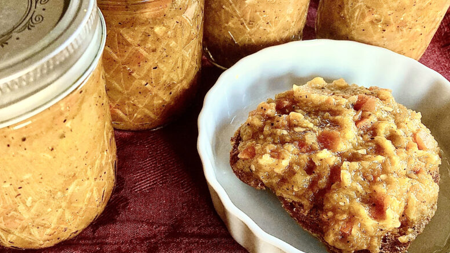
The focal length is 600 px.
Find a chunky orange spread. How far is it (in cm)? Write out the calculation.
Pixel: (344, 162)
Edge pixels: (249, 114), (435, 208)
Size in pixels = √((435 - 249)² + (208 - 114)²) = 208 px
True size ≈ 8.3 cm
Depth = focal length · true size / size in pixels = 600 · 8.3 / 208 = 23.9 cm
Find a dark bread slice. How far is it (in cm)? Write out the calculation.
Pixel: (316, 225)
Edge pixels: (231, 166), (404, 251)
Size in pixels = √((404 - 231)² + (251 - 166)²) = 193 px
True size ≈ 7.6 cm
Depth = focal length · true size / size in pixels = 600 · 7.6 / 193 = 23.6 cm
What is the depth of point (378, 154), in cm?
23.5
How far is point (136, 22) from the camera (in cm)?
24.0
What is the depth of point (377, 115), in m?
0.251
